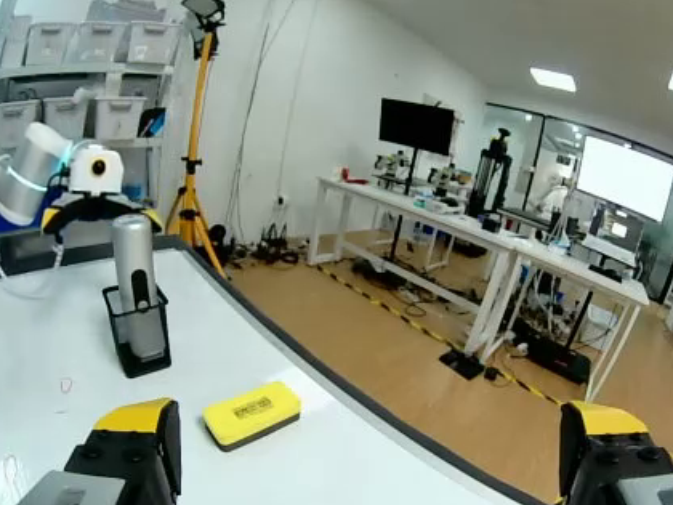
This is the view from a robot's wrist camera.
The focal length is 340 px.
Tell me the distance from the camera to the spot at (515, 351). Use metres. Digits only.
1.95
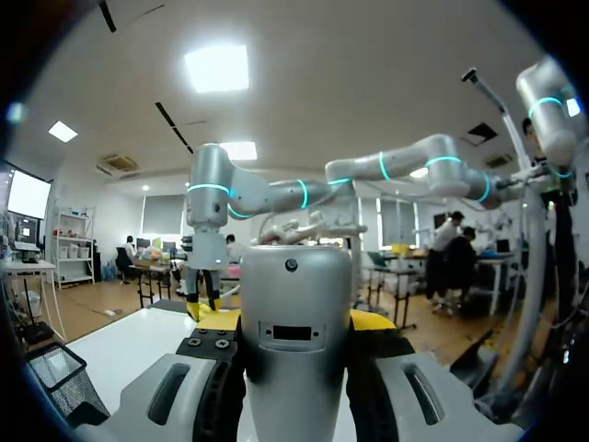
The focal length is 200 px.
Tell me the distance from the camera to the spot at (370, 137). Use metres. Digits only.
2.69
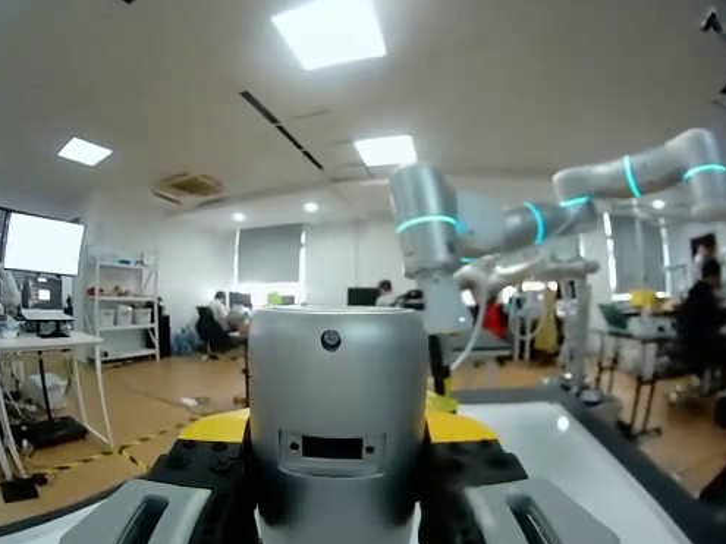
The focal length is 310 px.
Tell me the distance from the camera to the spot at (552, 301). Use metres. Digits only.
3.67
